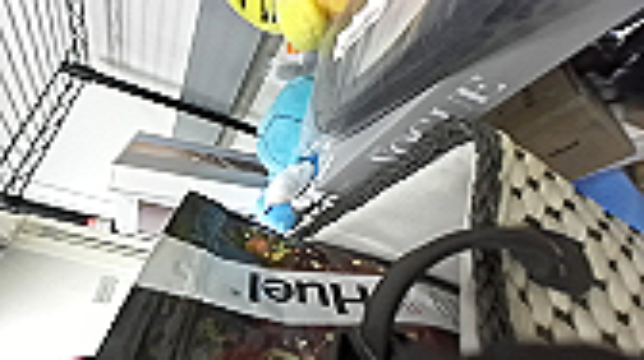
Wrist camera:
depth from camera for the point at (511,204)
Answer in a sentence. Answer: That's 16.0 centimetres.
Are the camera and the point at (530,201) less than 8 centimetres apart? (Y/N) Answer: N
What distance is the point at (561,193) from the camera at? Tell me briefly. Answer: Around 17.4 centimetres.
